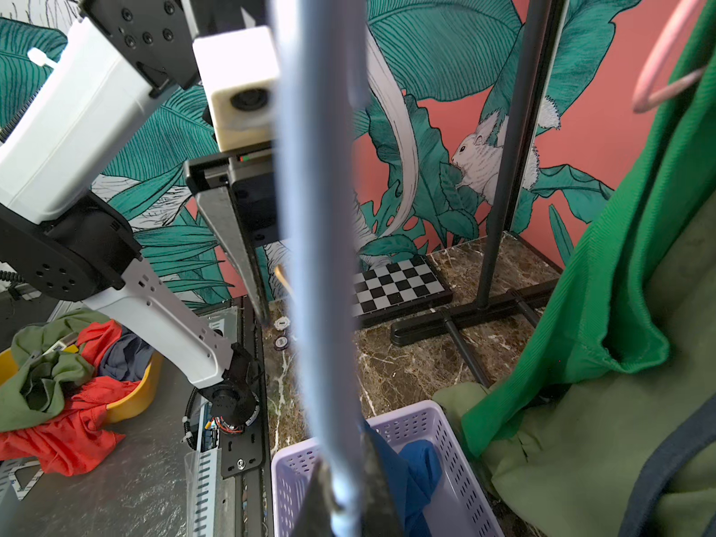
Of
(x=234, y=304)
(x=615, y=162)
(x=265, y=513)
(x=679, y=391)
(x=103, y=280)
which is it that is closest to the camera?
(x=679, y=391)

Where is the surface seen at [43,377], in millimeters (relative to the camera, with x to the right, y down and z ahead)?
(-534, 172, 477)

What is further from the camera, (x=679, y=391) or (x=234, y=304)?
(x=234, y=304)

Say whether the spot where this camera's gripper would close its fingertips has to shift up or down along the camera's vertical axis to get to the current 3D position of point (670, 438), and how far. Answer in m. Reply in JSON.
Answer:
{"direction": "down", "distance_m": 0.036}

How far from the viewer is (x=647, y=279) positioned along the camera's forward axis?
0.685 feet

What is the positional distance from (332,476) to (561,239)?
82.5cm

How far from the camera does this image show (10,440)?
437 millimetres

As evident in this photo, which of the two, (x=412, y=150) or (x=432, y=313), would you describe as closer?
(x=432, y=313)

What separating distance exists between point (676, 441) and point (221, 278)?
76.9 cm

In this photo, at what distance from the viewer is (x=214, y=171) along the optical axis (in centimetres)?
16.9

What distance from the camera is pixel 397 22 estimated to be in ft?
1.799

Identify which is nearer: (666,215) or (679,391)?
(666,215)

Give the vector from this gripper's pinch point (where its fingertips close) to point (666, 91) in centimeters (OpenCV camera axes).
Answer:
(13.2, -12.1, 4.0)

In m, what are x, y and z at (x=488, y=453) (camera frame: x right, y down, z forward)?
(0.185, 0.245, 0.432)

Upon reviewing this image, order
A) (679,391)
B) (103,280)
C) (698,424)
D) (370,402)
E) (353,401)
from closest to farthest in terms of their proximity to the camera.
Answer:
1. (353,401)
2. (698,424)
3. (679,391)
4. (103,280)
5. (370,402)

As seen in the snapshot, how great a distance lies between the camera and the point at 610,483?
9.03 inches

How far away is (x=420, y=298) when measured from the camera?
0.674 m

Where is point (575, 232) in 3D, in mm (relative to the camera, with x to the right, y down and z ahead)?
(479, -74, 695)

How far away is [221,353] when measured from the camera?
17.12 inches

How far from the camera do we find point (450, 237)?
34.82 inches

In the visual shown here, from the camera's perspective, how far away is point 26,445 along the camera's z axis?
17.58 inches

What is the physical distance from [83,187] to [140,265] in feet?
0.383

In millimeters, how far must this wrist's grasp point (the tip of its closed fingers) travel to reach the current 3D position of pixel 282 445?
484

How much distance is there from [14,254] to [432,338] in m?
0.613

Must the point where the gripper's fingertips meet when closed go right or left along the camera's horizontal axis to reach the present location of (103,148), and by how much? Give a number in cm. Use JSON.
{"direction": "left", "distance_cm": 19.3}

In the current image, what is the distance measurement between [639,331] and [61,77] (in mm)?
412

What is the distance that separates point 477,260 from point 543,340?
1.796 ft
